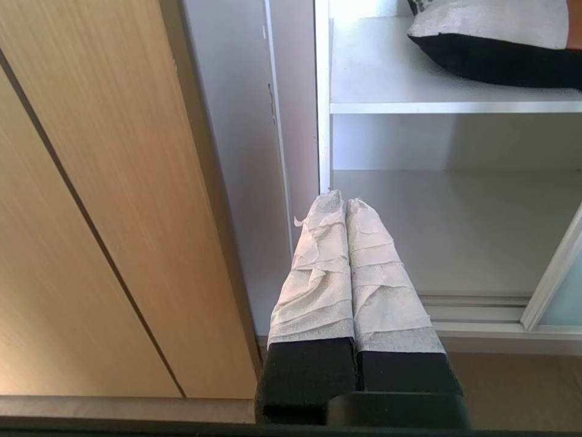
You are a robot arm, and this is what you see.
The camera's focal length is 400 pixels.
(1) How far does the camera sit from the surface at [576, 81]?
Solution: Roughly 0.578 meters
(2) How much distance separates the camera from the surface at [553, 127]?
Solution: Roughly 1.118 meters
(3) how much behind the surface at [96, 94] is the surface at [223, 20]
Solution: Roughly 0.062 meters
